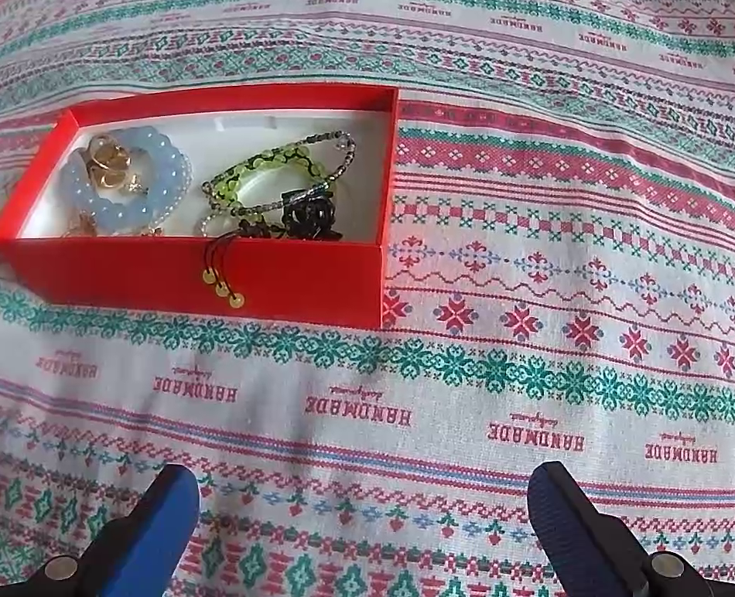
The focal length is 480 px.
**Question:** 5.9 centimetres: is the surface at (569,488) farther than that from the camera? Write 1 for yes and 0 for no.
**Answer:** 1

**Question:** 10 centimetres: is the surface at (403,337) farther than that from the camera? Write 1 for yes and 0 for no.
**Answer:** 1

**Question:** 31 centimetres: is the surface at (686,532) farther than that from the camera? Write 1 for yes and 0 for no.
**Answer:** 0

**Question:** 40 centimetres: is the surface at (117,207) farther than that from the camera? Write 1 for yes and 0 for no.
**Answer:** 0

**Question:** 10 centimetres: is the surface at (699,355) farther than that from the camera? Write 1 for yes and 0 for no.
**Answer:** 1

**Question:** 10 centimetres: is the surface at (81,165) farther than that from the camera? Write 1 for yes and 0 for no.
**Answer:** 1

